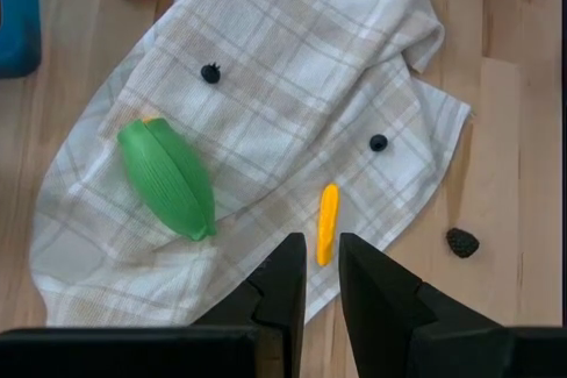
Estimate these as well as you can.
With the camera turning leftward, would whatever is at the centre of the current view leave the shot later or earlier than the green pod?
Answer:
earlier
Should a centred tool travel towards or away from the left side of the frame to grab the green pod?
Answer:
towards
